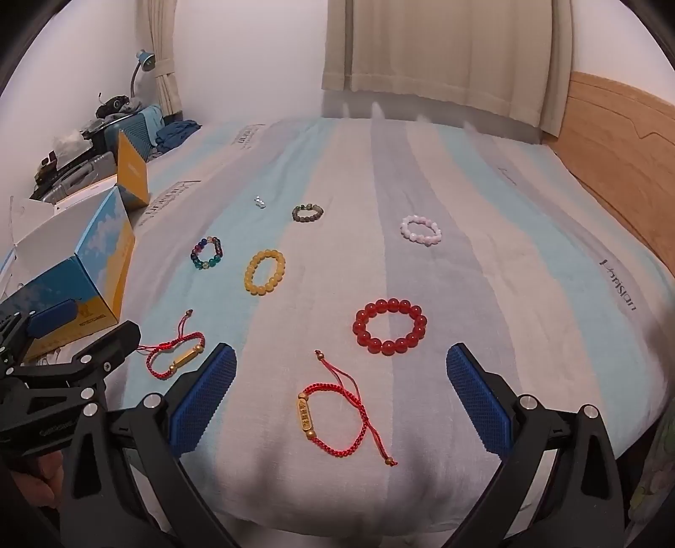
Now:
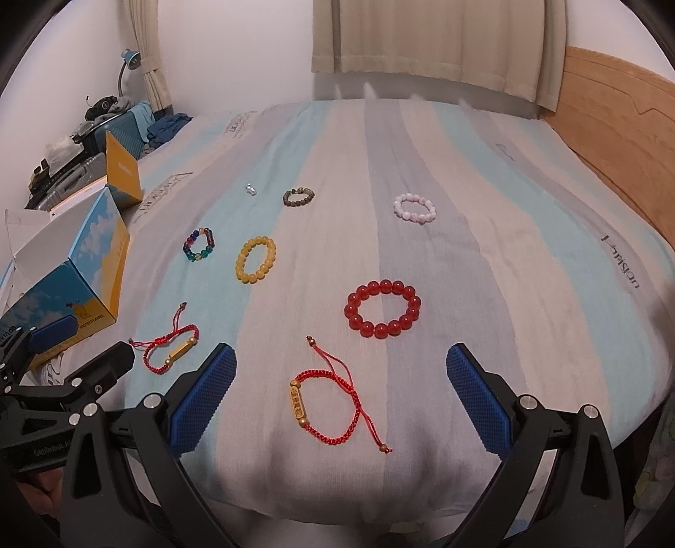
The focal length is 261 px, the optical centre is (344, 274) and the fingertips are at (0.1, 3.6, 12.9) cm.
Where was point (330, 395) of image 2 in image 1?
[338, 409]
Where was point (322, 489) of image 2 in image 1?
[325, 500]
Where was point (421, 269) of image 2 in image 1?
[425, 287]
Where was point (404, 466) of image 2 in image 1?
[406, 479]
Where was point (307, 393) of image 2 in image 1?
[315, 405]
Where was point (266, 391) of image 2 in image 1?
[272, 400]
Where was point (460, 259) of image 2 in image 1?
[463, 278]
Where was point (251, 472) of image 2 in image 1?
[253, 481]
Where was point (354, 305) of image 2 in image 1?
[362, 322]
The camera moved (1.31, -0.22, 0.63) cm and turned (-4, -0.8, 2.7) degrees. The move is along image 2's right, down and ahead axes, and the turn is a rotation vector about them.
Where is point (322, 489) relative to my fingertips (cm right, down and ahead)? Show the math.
Match in image 1: (325, 500)
Lens distortion: too large to triangulate
Estimated depth ≈ 14.8 cm
Right of the camera ≈ -1.7 cm
Down from the camera ≈ 16.4 cm
From the fingertips = (right, down, depth) - fingertips = (-1.7, 16.4, 14.8) - (0.1, 3.6, 12.9) = (-1.8, 12.8, 1.9) cm
Between the fingers? no
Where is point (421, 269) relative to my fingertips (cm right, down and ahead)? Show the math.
Match in image 1: (425, 287)
Lens distortion: small
Corrected for the turn = (425, 287) rotated by (4, 0.8, -2.7) degrees = (429, 265)
Parallax in x = 429 - 421 = 8 px, too small to triangulate
Estimated depth ≈ 30.2 cm
Right of the camera ≈ 9.1 cm
Down from the camera ≈ -0.7 cm
From the fingertips = (right, down, depth) - fingertips = (9.1, -0.7, 30.2) - (0.1, 3.6, 12.9) = (9.0, -4.3, 17.3) cm
Between the fingers? no
